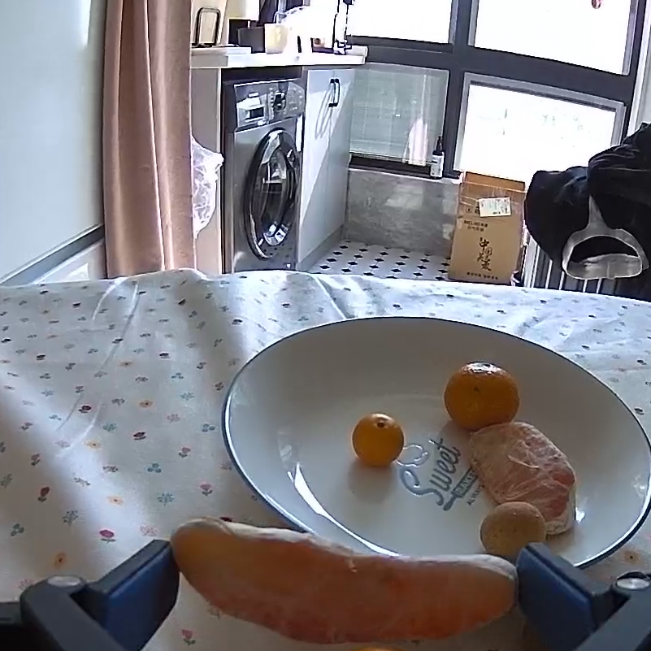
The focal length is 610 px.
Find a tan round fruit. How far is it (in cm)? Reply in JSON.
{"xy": [509, 527], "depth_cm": 24.1}
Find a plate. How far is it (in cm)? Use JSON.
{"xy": [297, 402], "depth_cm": 31.4}
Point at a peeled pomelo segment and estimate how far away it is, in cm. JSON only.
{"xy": [310, 589], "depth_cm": 12.6}
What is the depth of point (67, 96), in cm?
89.3
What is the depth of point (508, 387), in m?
0.314
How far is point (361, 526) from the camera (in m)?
0.264
